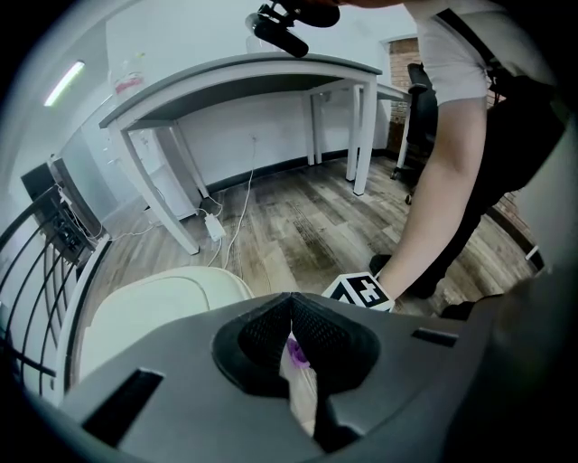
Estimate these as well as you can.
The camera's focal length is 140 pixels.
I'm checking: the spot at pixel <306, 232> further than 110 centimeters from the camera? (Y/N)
N.
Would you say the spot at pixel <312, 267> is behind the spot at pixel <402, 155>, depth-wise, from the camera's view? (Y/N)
N.
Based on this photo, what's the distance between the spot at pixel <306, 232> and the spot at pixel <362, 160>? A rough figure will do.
The vector from the spot at pixel <306, 232> to the spot at pixel <362, 160> has a length of 56 centimeters.
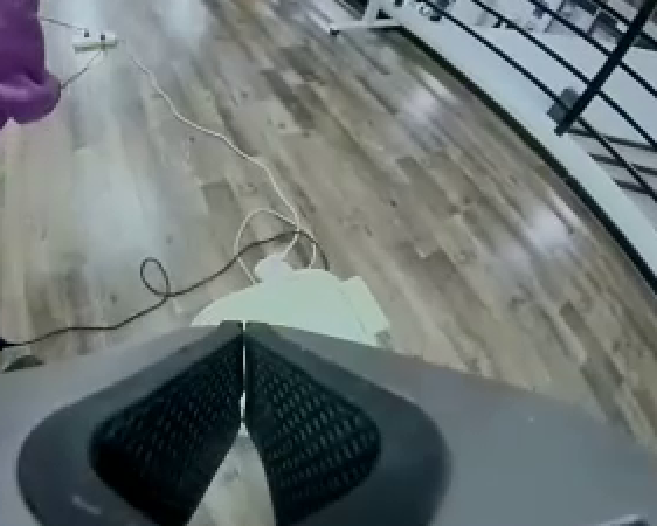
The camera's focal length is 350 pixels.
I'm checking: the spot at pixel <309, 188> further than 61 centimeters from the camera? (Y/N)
Y.
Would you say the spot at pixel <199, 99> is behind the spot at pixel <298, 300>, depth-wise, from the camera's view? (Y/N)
Y.
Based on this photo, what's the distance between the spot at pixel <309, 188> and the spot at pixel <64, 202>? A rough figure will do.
The vector from the spot at pixel <309, 188> to the spot at pixel <64, 202> has a length of 84 centimeters.
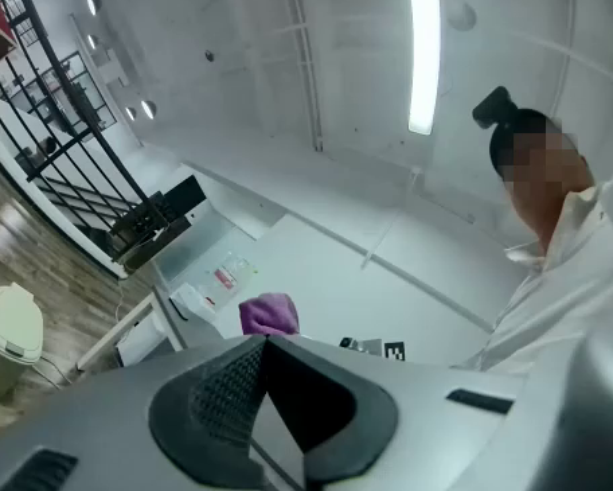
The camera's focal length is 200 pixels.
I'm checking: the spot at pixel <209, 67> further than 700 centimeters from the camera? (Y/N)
N.
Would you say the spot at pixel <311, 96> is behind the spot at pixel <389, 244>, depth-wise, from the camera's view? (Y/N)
Y.
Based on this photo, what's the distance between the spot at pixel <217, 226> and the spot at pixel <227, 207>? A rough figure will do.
The vector from the spot at pixel <217, 226> to the spot at pixel <227, 207> has a length of 61 centimeters.
